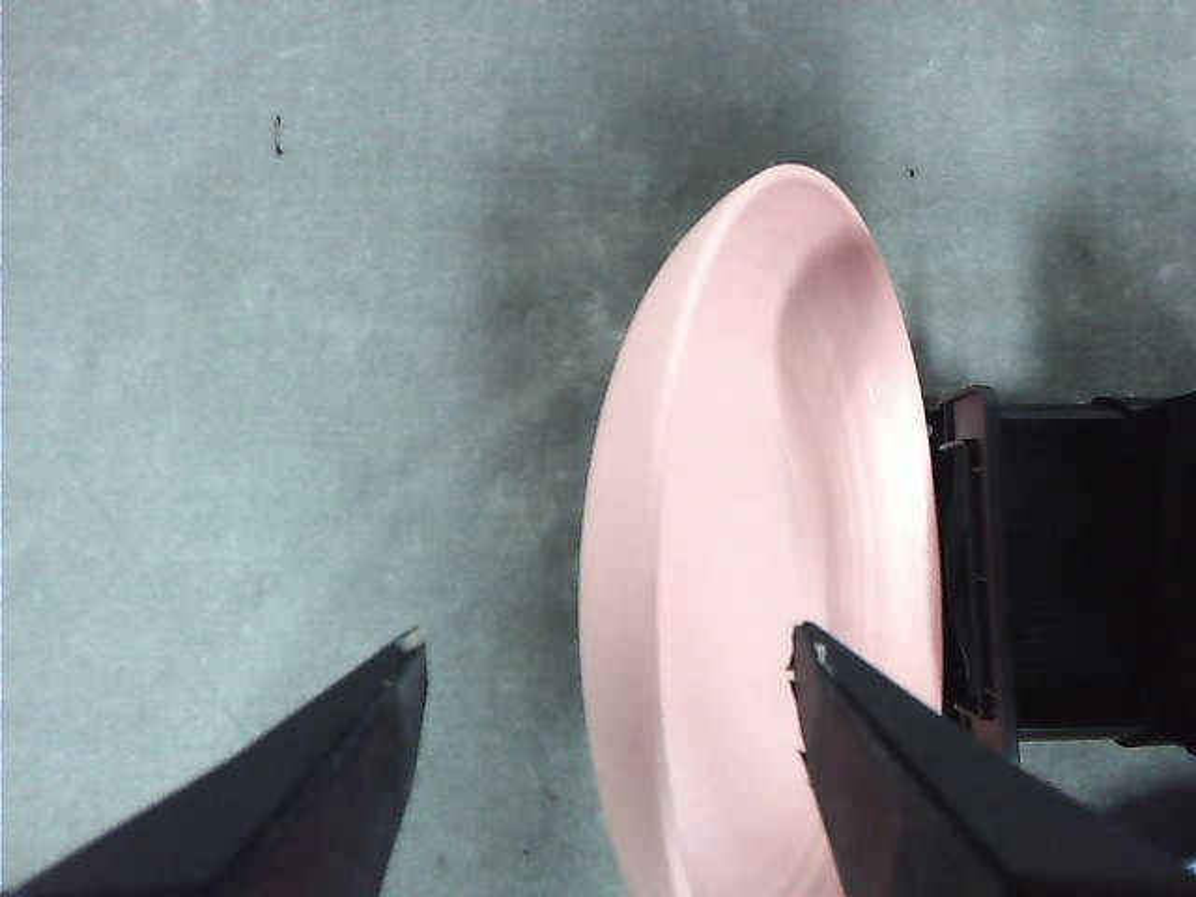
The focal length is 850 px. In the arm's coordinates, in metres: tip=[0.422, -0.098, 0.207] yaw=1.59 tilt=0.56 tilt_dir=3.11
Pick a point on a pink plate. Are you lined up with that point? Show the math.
Pink plate: at (761, 496)
Going straight down, the gripper lands at: (614, 648)
Offset right in the image ~ 0.045 m
Offset up in the image ~ 0.039 m
Image right, in the arm's axes = (cos(yaw), sin(yaw)) = (cos(1.59), sin(1.59)) = (-0.019, 1.000)
Image up, in the arm's axes = (-sin(yaw), cos(yaw)) = (-1.000, -0.019)
Move = offset right * image right + offset up * image up = 0.045 * (-0.019, 1.000) + 0.039 * (-1.000, -0.019) = (-0.040, 0.044) m
Target = tip + move = (0.422, -0.098) + (-0.040, 0.044) = (0.382, -0.054) m
Length of the move = sqrt((-0.040)**2 + 0.044**2) = 0.059 m
Lined up (within 0.02 m)? 0.059 >= 0.02, so no
